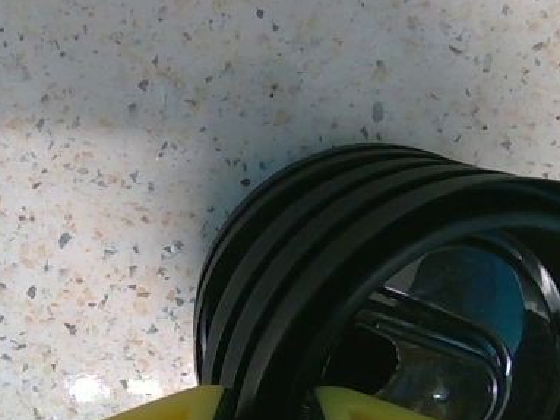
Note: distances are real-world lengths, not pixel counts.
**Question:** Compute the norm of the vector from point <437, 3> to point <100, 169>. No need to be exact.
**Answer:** 10 cm.

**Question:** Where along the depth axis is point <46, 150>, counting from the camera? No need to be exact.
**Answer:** 15 cm.

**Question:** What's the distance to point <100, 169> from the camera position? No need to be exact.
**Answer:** 16 cm.

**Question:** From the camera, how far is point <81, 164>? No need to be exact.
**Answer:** 16 cm.

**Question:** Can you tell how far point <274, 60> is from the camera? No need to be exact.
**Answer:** 15 cm.

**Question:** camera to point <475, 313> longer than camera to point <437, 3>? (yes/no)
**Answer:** No.

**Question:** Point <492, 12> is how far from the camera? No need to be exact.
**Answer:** 15 cm.

